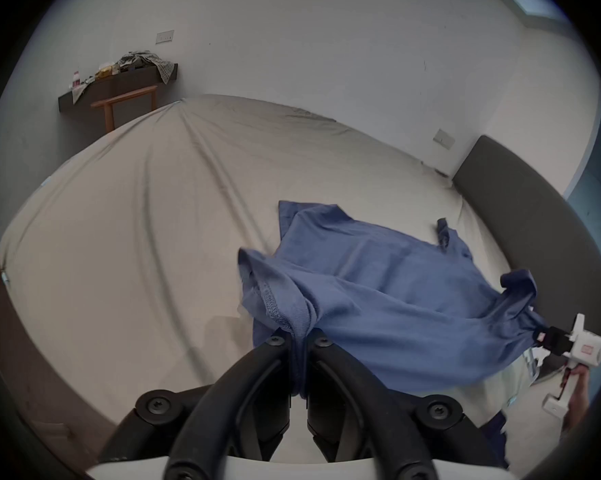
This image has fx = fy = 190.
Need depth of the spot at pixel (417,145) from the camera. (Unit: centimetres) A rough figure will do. Roughly 114 cm.
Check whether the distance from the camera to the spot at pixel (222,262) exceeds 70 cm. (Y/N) N.
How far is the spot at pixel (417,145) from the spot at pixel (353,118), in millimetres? About 515 mm.
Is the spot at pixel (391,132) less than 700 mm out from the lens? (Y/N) N.
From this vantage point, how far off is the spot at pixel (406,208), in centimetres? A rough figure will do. The spot at pixel (406,208) sits about 57 cm away.
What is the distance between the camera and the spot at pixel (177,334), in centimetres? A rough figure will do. 20 cm from the camera.
